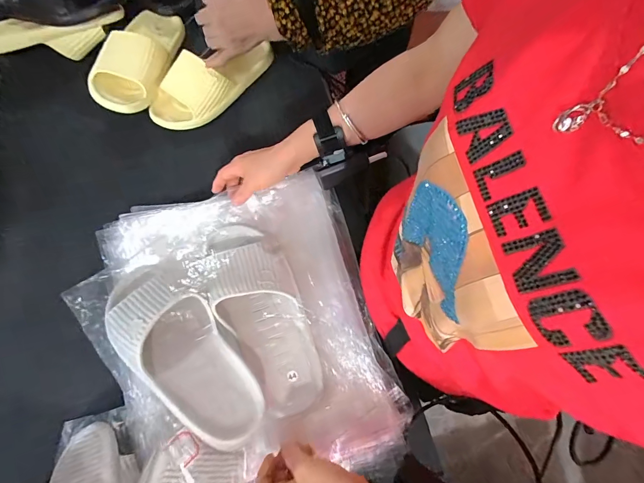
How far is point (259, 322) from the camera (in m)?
0.42
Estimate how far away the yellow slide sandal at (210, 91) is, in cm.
61.6
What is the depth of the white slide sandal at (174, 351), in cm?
42.1
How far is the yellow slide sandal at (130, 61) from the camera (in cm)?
61.9
